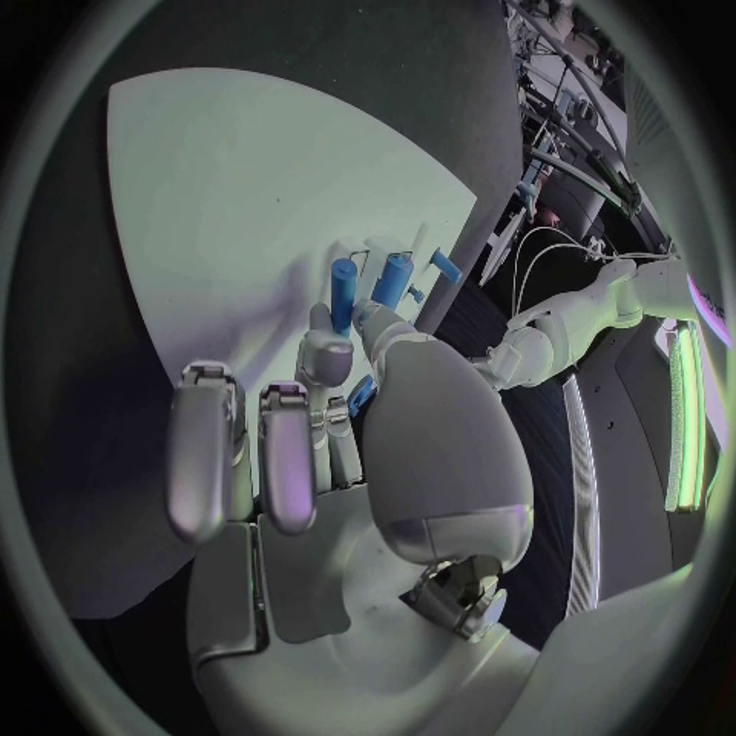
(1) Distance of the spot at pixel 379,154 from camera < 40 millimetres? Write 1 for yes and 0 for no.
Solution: 0
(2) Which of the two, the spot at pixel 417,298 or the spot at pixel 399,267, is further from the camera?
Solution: the spot at pixel 417,298
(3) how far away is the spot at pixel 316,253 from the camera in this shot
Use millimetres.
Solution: 116 millimetres
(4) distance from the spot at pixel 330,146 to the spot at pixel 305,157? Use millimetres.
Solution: 14 millimetres
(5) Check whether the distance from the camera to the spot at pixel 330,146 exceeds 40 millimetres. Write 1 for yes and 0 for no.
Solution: 1
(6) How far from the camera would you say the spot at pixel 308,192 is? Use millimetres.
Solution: 86 millimetres
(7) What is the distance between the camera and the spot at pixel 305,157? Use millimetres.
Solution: 73 millimetres
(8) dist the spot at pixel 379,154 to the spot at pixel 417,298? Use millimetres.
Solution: 163 millimetres
